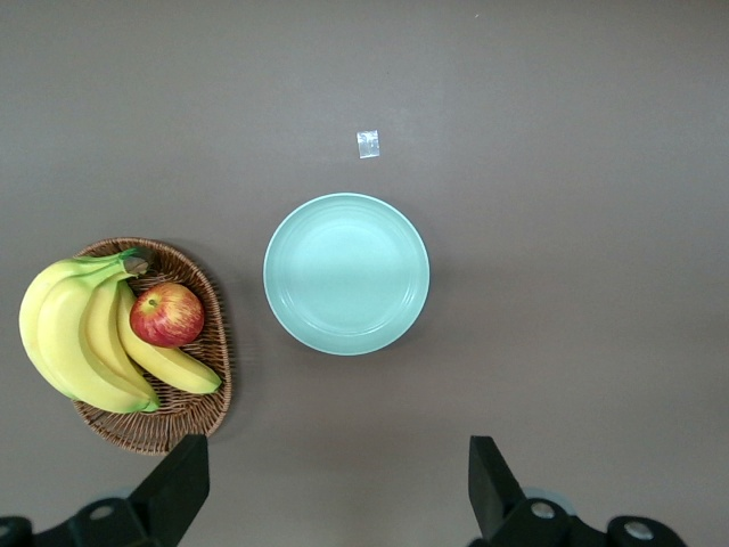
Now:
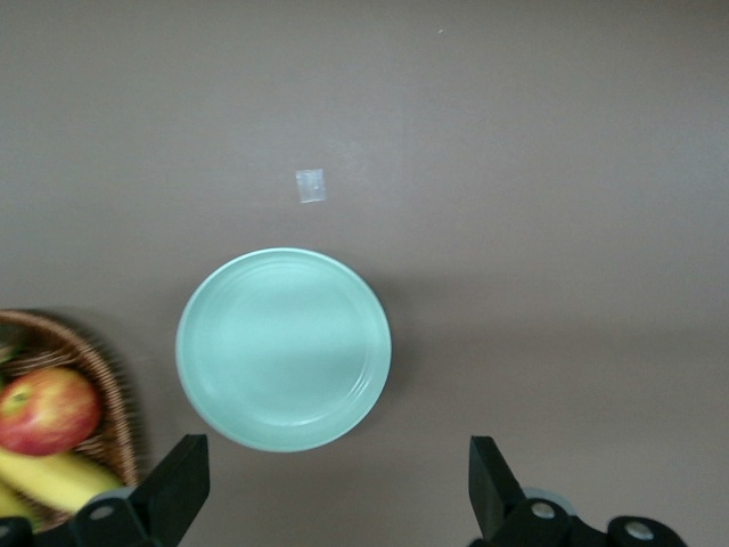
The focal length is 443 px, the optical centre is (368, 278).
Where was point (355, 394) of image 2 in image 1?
[400, 312]
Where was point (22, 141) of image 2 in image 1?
[146, 108]
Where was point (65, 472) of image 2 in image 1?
[180, 362]
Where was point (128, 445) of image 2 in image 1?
[225, 344]
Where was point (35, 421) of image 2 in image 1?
[164, 319]
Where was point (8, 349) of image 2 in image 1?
[145, 264]
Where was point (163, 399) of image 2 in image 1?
[249, 313]
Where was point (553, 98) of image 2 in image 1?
[569, 72]
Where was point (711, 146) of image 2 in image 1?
[705, 112]
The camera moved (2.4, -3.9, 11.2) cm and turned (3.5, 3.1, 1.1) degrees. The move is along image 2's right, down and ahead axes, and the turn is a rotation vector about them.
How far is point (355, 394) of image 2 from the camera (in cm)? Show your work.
In image 1: (400, 312)
Lens distortion: small
With the camera's turn undone = (400, 312) rotated by (-3.5, -3.1, -1.1) degrees = (377, 339)
Disparity in y = 339 − 394 = -55 px
Pixels from centre = 339 − 278 = 61 px
Depth = (focal length × move down − pixels from centre × move ahead) ÷ disparity = (443 × (-3.9) − 61 × 11.2) ÷ (-55) = (-1727.7 − 683.2) ÷ (-55) = -2410.9 ÷ (-55) = 43.8 cm
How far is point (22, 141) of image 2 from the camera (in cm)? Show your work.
In image 1: (146, 108)
Lens distortion: small
With the camera's turn undone = (146, 108) rotated by (-3.5, -3.1, -1.1) degrees = (117, 138)
Disparity in x = 117 − 22 = 95 px
Pixels from centre = 117 − 368 = -251 px
Depth = (focal length × move right − pixels from centre × move ahead) ÷ disparity = (443 × 2.4 − (-251) × 11.2) ÷ 95 = (1063.2 − (-2811.2)) ÷ 95 = 3874.4 ÷ 95 = 40.8 cm
